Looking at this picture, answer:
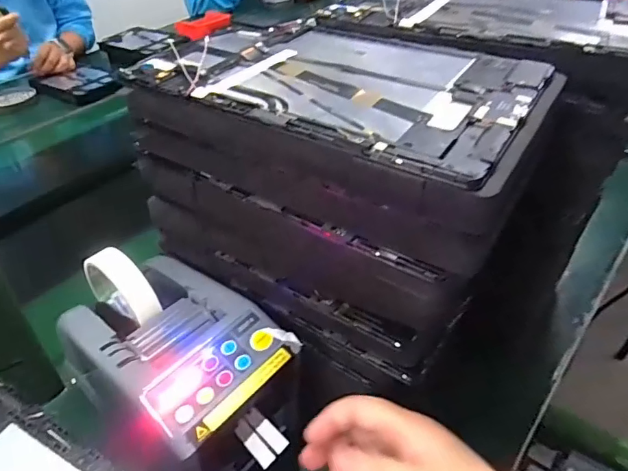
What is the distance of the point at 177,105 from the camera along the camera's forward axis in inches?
11.23

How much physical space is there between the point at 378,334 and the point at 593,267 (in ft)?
1.303

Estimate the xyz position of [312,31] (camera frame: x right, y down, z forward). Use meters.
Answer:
(-0.002, -0.162, 0.374)

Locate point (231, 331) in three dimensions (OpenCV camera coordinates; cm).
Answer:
(-5.8, 6.7, 32.8)

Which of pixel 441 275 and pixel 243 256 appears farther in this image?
pixel 243 256

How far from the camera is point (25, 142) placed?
129.3 centimetres

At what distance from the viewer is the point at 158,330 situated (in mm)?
343

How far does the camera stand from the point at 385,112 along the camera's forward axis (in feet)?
0.876

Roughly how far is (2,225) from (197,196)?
578 millimetres

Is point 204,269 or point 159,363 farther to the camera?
point 204,269

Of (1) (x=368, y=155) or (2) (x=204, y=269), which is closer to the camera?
(1) (x=368, y=155)

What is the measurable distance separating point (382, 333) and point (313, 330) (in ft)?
0.204

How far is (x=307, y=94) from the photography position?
0.931ft

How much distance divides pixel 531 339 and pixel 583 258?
17.1 cm

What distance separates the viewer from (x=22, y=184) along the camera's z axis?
1.236m

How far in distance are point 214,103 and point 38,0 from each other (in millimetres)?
1505

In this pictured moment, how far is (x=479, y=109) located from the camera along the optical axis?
262 mm

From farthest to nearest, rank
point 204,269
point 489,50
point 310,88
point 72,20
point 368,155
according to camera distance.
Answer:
point 72,20, point 204,269, point 489,50, point 310,88, point 368,155

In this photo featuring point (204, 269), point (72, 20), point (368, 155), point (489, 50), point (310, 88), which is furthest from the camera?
point (72, 20)

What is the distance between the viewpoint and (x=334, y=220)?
27.0 centimetres

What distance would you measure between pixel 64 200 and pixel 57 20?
96.4 cm

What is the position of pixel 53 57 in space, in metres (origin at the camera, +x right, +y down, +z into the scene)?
(-0.723, -0.493, 1.226)

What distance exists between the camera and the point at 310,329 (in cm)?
35.5
